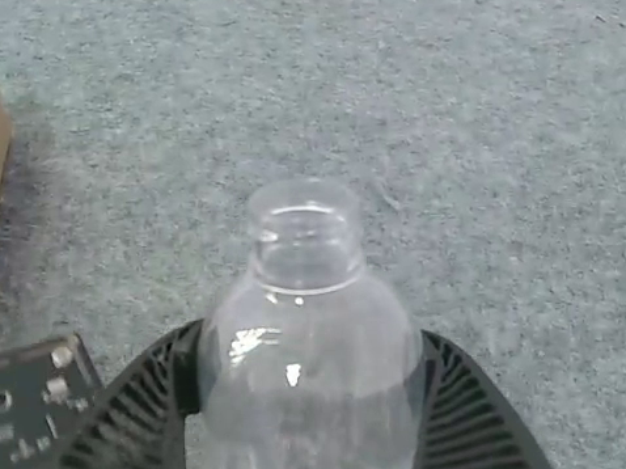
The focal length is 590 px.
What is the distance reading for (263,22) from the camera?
44.2cm

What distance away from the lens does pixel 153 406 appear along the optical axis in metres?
0.102

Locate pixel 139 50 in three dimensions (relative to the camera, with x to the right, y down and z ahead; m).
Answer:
(-0.119, -0.126, 0.403)

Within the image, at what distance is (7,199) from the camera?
0.316 m

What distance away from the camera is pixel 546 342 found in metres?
0.309

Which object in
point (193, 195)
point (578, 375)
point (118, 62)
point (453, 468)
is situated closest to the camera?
point (453, 468)

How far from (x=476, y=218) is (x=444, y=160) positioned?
0.048m

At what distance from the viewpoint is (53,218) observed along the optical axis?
1.026 ft

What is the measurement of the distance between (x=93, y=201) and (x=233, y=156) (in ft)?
0.276

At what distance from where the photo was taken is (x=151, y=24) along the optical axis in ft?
1.387

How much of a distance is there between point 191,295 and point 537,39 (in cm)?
36.0

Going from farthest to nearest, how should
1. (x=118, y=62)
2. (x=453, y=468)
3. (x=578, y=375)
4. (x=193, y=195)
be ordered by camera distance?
(x=118, y=62) > (x=193, y=195) > (x=578, y=375) > (x=453, y=468)

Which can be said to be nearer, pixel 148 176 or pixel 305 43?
pixel 148 176

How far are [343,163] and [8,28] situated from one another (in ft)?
0.808

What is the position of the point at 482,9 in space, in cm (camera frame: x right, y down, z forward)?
(14.4, -19.0, 49.6)

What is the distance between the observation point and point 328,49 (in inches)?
17.06

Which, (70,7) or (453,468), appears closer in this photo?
(453,468)

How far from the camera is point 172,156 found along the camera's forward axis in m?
0.350

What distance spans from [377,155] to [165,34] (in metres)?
0.177

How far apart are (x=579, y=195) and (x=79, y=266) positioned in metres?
0.302

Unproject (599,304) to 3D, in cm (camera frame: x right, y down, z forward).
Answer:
(15.8, 3.9, 32.8)

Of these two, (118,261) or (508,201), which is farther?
(508,201)

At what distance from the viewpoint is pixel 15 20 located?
0.404 meters
